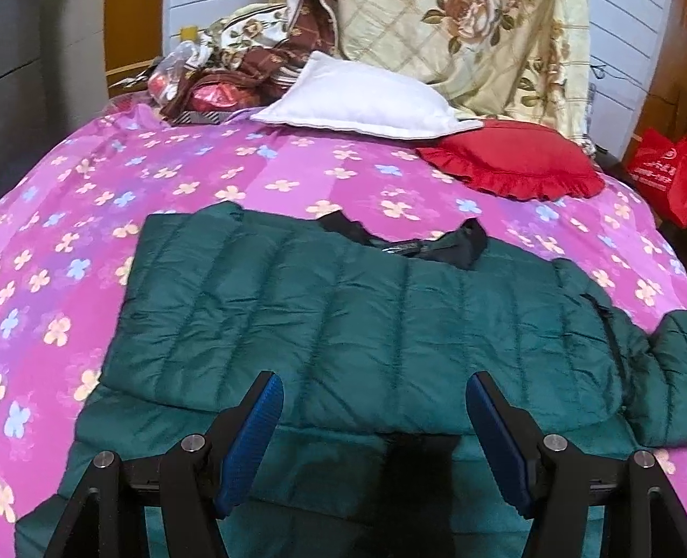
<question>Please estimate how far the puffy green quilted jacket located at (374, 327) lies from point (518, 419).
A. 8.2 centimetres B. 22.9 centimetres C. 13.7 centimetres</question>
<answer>C</answer>
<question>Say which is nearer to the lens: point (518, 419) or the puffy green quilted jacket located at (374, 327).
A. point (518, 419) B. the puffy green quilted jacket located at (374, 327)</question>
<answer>A</answer>
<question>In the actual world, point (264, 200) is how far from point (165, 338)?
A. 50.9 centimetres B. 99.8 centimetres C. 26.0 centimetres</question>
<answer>C</answer>
